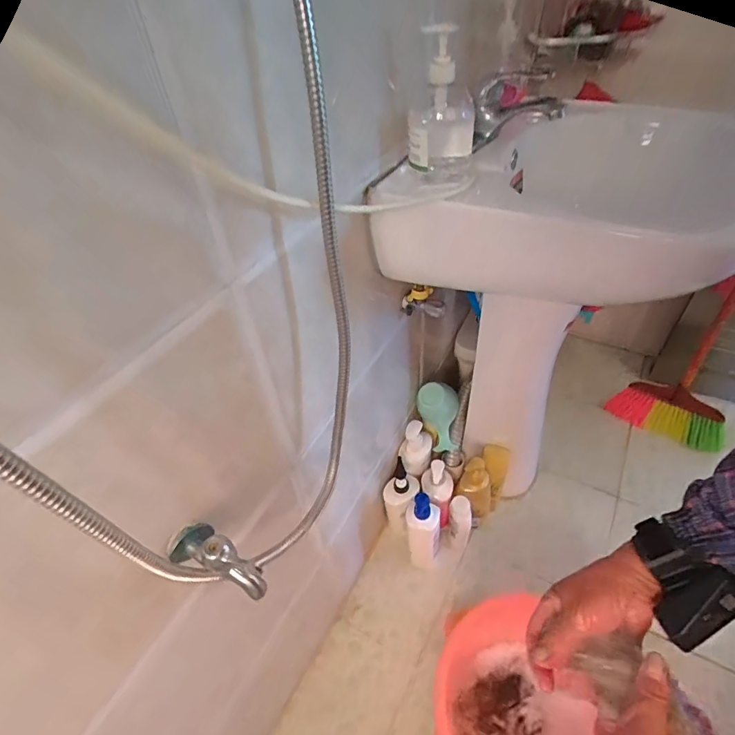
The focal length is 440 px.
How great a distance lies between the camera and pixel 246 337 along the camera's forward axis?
0.442 m

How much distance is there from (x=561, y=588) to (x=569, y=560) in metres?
0.715

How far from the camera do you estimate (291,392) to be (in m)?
0.551

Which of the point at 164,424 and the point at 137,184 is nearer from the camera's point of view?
the point at 137,184

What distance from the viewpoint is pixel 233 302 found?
411mm

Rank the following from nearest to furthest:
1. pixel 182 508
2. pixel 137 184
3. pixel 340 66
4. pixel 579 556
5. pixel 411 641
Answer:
pixel 137 184
pixel 182 508
pixel 340 66
pixel 411 641
pixel 579 556

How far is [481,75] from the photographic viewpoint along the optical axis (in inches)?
31.77

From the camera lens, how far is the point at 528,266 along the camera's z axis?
20.27 inches

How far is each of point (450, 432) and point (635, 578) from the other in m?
0.594

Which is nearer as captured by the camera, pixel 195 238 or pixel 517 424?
pixel 195 238

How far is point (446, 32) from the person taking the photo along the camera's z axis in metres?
0.456

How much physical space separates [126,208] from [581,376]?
1237mm

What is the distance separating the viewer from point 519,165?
2.312 ft

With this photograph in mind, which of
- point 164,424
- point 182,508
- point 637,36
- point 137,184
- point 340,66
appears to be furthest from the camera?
point 637,36

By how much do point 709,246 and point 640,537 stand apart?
0.287 metres

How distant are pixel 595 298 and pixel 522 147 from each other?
27.4cm

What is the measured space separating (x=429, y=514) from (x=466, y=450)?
21.0cm

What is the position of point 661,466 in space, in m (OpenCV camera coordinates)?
(0.722, 0.244, 1.088)

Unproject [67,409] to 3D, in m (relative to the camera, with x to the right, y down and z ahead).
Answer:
(-0.205, 0.029, 0.303)

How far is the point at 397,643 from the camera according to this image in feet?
3.025

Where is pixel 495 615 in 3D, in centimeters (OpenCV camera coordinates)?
(21.5, 41.6, 74.3)

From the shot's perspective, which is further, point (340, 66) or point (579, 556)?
point (579, 556)

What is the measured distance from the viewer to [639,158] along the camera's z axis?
0.697 meters
